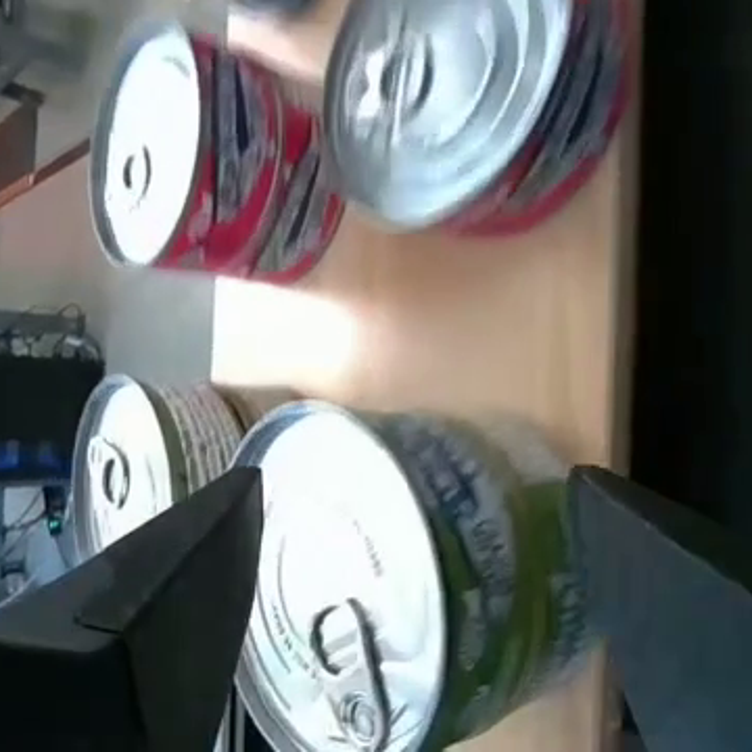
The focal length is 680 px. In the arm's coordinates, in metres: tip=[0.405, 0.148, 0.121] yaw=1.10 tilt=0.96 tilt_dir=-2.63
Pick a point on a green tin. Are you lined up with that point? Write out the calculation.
Green tin: pixel (400, 575)
Spot straight below the gripper: (734, 484)
Offset right in the image: about -0.021 m
Offset up in the image: about -0.016 m
Image right, in the arm's axes = (cos(yaw), sin(yaw)) = (cos(1.10), sin(1.10)) = (0.454, 0.891)
Image up, in the arm's axes = (-sin(yaw), cos(yaw)) = (-0.891, 0.454)
Move = offset right * image right + offset up * image up = -0.021 * (0.454, 0.891) + (-0.016) * (-0.891, 0.454) = (0.005, -0.026) m
Goal = tip + move = (0.405, 0.148) + (0.005, -0.026) = (0.410, 0.122) m
Distance to move = sqrt(0.005^2 + (-0.026)^2) = 0.026 m
Lined up (within 0.02 m)? 0.026 >= 0.02, so no
